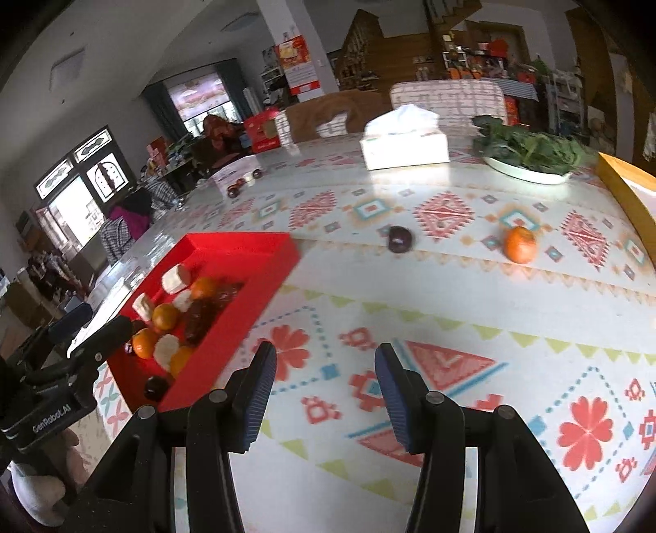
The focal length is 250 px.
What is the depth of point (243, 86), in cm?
483.5
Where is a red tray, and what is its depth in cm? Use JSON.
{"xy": [238, 263], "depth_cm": 30.6}
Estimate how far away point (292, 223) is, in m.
0.341
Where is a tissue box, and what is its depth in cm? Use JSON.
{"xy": [420, 146], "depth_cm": 33.1}
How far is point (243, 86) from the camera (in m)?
4.838
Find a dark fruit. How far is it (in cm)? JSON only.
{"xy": [399, 238], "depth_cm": 21.9}
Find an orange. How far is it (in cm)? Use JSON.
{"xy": [520, 247], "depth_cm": 16.1}
